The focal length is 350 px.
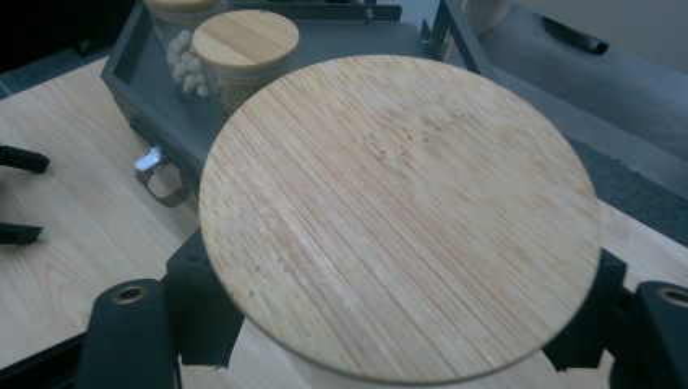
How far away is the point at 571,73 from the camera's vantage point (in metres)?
1.59

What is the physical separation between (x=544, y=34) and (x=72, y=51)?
2191 millimetres

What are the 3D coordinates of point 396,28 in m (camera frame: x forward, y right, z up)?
(0.385, 0.059, 0.182)

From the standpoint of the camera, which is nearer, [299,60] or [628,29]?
[299,60]

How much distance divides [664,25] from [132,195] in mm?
1531

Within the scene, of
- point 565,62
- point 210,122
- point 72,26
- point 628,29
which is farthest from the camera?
point 565,62

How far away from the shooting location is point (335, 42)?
0.36 m

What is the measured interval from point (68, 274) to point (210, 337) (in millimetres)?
349

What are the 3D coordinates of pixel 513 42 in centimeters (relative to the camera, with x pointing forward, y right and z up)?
(170.6, 82.9, 73.8)

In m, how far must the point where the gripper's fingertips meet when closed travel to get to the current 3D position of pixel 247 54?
0.15

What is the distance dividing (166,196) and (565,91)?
169.6 centimetres

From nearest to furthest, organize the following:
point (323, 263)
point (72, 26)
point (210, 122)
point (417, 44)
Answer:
point (323, 263) < point (210, 122) < point (417, 44) < point (72, 26)

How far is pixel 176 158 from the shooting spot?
0.894 ft

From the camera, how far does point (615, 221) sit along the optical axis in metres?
0.41

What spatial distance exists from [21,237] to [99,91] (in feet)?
0.78

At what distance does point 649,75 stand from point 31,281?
2.22 metres

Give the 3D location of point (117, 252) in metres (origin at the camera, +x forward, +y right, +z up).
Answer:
(0.348, -0.224, -0.057)

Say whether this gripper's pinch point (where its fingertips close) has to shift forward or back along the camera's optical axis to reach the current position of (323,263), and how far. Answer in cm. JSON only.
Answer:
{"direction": "back", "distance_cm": 5.8}

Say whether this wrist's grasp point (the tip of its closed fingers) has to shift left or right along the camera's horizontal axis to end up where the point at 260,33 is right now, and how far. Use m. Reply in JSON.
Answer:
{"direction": "left", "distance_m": 0.061}

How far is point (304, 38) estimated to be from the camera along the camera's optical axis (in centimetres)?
36.7

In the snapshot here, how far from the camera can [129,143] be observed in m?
0.43

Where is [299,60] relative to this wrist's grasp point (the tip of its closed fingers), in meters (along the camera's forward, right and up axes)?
(0.232, -0.051, 0.137)

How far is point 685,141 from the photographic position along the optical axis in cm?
137.4

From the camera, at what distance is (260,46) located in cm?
21.5

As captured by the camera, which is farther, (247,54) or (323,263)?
(247,54)

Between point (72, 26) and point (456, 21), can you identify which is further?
point (72, 26)

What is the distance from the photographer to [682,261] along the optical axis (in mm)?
381
